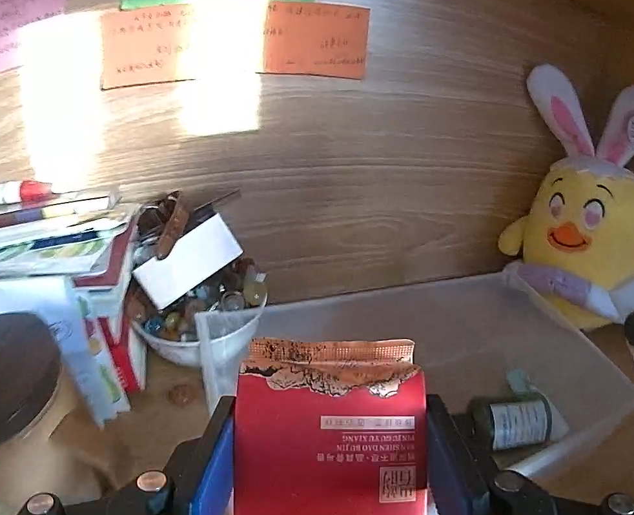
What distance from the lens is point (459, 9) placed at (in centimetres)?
29.3

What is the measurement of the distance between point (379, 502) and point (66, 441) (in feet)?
0.450

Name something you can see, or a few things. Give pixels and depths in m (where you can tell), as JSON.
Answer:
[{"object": "clear plastic bin", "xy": [576, 352]}, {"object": "dark bottle", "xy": [516, 420], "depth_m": 0.209}]

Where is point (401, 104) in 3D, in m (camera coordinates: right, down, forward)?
(0.073, -0.138, 0.329)

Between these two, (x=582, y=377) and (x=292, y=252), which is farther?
(x=292, y=252)

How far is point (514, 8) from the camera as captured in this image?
0.301 metres

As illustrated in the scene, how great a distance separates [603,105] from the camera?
372 mm

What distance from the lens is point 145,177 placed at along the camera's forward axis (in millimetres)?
295

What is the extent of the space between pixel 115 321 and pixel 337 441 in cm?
19.8

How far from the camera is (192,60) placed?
0.864 feet

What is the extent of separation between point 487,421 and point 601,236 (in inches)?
8.53

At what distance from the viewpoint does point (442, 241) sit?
16.37 inches

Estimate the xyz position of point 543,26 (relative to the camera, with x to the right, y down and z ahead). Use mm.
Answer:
(231, -252, 316)

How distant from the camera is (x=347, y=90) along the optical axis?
31.1cm

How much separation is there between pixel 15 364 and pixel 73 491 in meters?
0.071

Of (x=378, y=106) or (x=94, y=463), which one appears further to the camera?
(x=378, y=106)

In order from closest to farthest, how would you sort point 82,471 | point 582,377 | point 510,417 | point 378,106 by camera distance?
point 82,471
point 510,417
point 582,377
point 378,106

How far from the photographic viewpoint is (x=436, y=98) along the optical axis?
1.095ft
